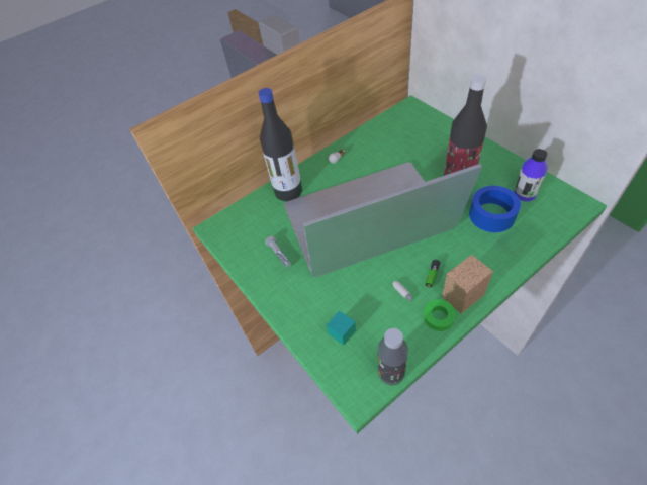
### Depth-wise, point <219, 447> or the box at <466, 283>: which comes first?
box at <466, 283>

### Where along the depth axis is the bolt at <277, 251>, counting from the camera? (in centimetres) Just the number.
101.8

### What distance separates the bottle at <392, 357> from the camera? (in centimetres) Just the number.
72.8

### For this image, is point <528, 185> less than 40 centimetres away from the camera?
nope

### What distance separates point <539, 297> from the camera? (in centimetres) Just the number.
140.9

